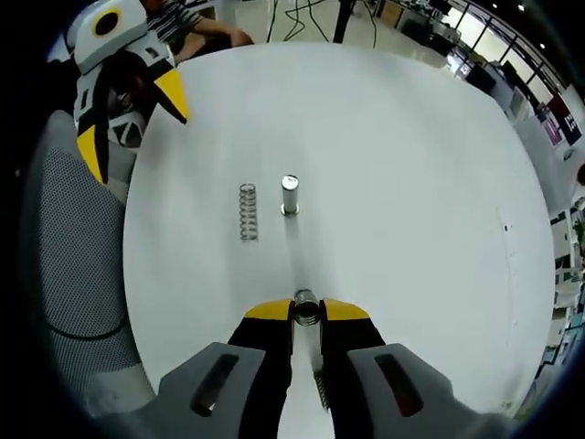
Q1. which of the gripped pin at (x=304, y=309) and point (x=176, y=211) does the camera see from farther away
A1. point (x=176, y=211)

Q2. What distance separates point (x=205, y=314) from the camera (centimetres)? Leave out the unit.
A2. 14.8

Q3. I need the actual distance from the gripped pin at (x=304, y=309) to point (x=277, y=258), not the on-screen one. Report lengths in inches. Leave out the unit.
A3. 2.5

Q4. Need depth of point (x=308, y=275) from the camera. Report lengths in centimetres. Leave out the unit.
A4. 16.7

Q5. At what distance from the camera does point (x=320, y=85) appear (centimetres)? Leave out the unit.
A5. 25.0

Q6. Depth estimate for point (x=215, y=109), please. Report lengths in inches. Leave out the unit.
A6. 8.8

